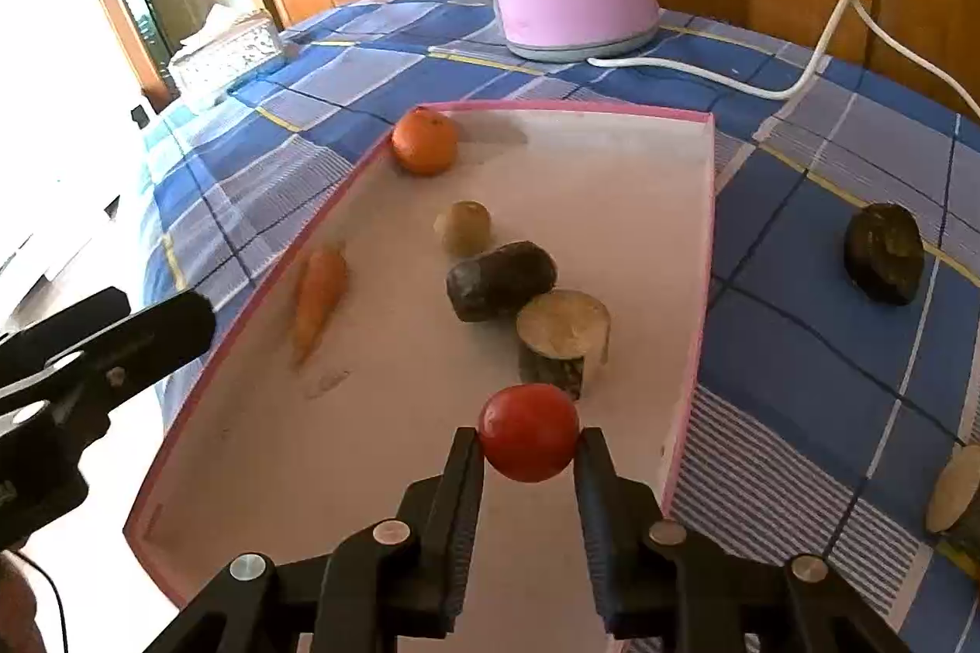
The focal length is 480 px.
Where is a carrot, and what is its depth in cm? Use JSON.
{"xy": [319, 295], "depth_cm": 21.3}
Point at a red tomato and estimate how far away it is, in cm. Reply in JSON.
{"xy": [528, 433], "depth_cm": 10.8}
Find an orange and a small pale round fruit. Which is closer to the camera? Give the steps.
Orange: pixel (423, 142), depth ≈ 26.0 cm
Small pale round fruit: pixel (462, 227), depth ≈ 21.7 cm
Comparison: 21.7 < 26.0
Closer to the camera: small pale round fruit
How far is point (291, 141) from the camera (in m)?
0.379
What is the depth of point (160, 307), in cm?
9.9
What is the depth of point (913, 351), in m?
0.166
